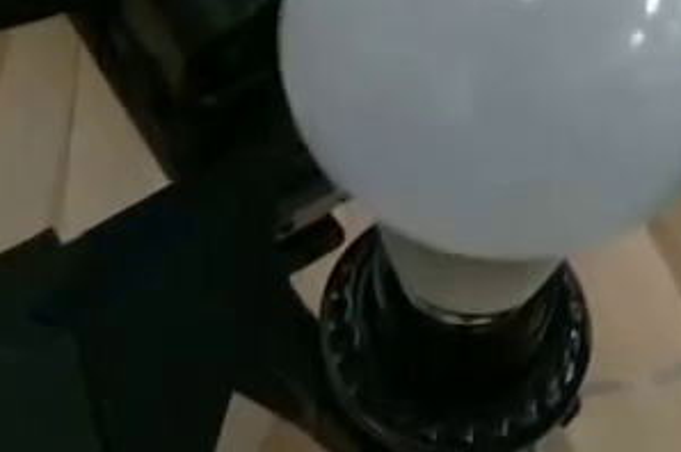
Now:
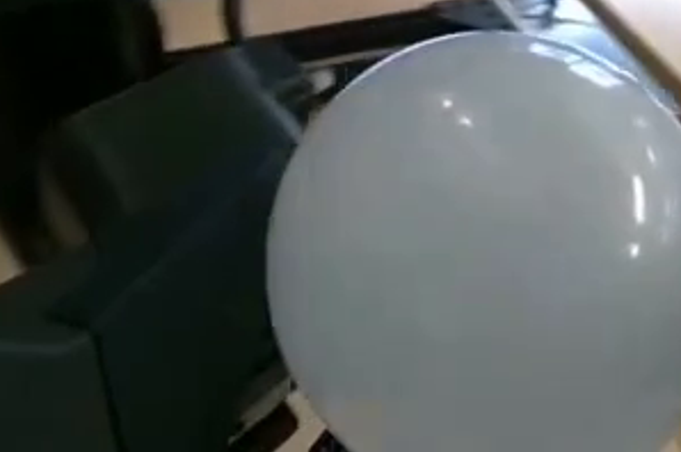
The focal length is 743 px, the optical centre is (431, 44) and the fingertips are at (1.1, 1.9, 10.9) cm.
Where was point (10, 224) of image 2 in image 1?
[90, 27]
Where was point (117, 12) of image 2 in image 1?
out of view
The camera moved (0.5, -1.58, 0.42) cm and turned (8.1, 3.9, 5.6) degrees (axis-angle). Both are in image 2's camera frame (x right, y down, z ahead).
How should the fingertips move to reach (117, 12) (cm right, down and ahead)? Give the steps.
Match in image 1: out of view, so can't triangulate
Depth ≈ 18.9 cm
Right of the camera = (x - centre x) * depth / focal length = (117 - 431) * 18.9 / 743 = -8.0 cm
Down from the camera = (y - centre y) * depth / focal length = (12 - 44) * 18.9 / 743 = -0.8 cm
Offset = (right, down, depth) - fingertips = (-8.0, -0.8, 18.9) - (1.1, 1.9, 10.9) = (-9.1, -2.7, 8.0) cm
Would the fingertips close on that exact spot? no
